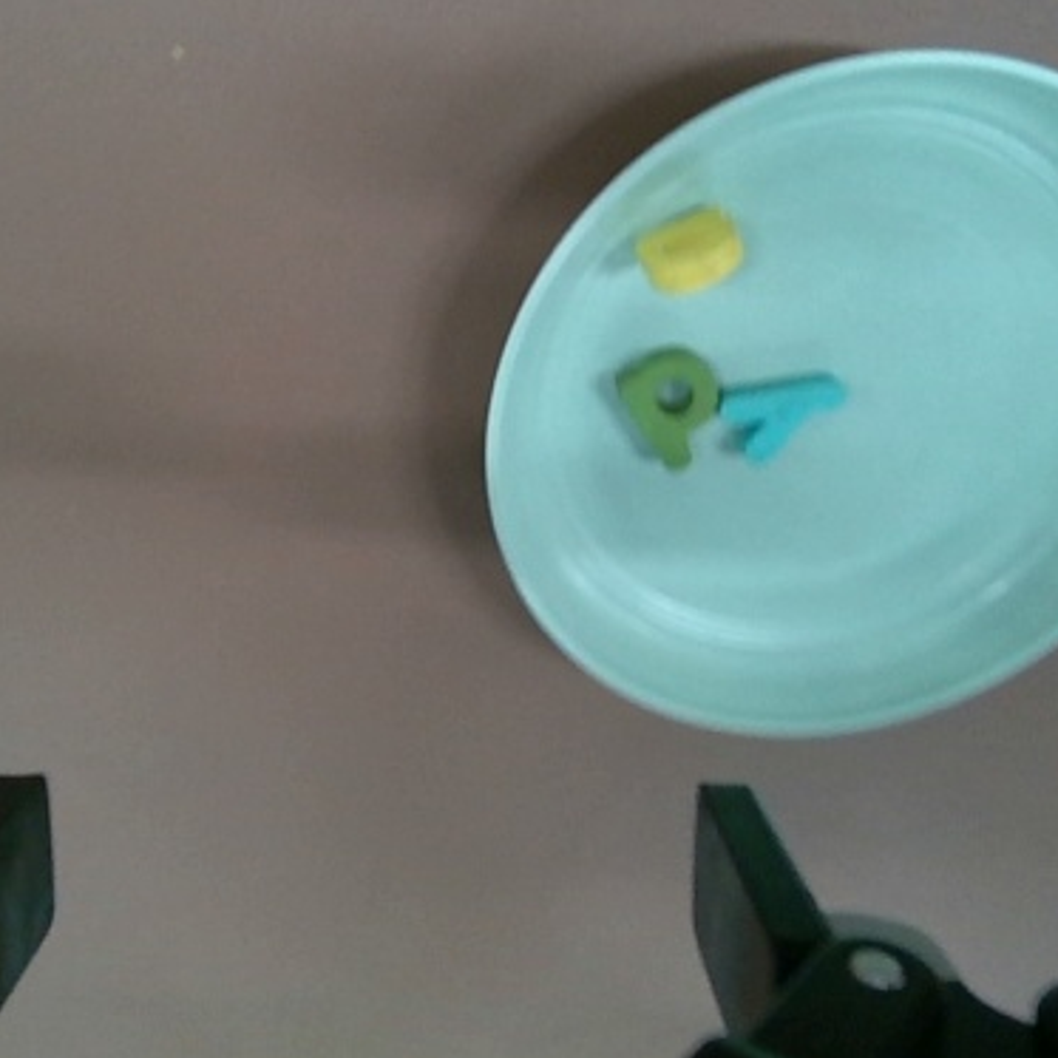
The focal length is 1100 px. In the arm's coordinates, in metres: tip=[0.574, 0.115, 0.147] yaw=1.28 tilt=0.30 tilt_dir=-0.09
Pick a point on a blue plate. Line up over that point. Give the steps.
Blue plate: pixel (979, 248)
Where the gripper would land: (374, 401)
Gap right in the image ≈ 0.161 m
Gap up in the image ≈ 0.041 m
Image right, in the arm's axes = (cos(yaw), sin(yaw)) = (cos(1.28), sin(1.28)) = (0.287, 0.958)
Image up, in the arm's axes = (-sin(yaw), cos(yaw)) = (-0.958, 0.287)
Move = gap right × image right + gap up × image up = 0.161 × (0.287, 0.958) + 0.041 × (-0.958, 0.287) = (0.007, 0.166) m
Target = tip + move = (0.574, 0.115) + (0.007, 0.166) = (0.581, 0.281) m
Distance to move = √(0.007² + 0.166²) = 0.166 m
Lined up before the move (within 0.02 m)? 0.166 ≥ 0.02, so no
